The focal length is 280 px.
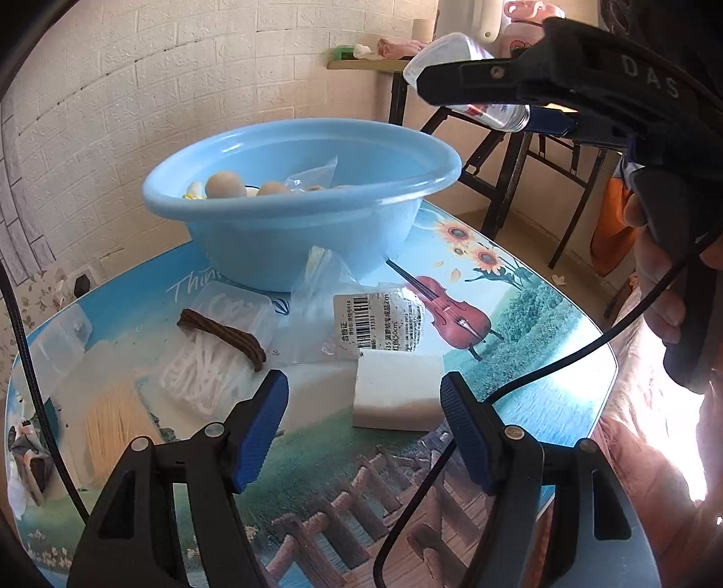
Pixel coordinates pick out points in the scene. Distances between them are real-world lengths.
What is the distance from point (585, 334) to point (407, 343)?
0.587 ft

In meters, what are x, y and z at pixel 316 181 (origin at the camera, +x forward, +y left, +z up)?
(0.258, 0.047, 0.122)

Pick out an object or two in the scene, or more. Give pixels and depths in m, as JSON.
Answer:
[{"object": "counter", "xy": [520, 362], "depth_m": 0.168}, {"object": "white block", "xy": [396, 391], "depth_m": 0.126}]

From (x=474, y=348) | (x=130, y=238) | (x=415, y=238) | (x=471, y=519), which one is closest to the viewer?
(x=471, y=519)

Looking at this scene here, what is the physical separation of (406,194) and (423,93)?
0.165 ft

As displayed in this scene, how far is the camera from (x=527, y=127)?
129mm

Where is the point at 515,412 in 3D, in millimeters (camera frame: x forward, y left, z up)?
(141, -93, -67)

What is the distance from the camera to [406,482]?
11.5cm

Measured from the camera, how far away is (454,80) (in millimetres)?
74

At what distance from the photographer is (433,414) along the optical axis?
122 millimetres

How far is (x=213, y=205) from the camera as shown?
0.105m

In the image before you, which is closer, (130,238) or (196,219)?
(196,219)

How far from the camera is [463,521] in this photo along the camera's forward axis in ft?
0.323

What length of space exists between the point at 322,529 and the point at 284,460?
4.1 centimetres

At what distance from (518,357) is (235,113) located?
2.434 feet

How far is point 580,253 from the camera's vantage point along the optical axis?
3.723 ft

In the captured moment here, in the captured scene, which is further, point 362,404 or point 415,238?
point 415,238

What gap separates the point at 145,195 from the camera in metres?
0.121
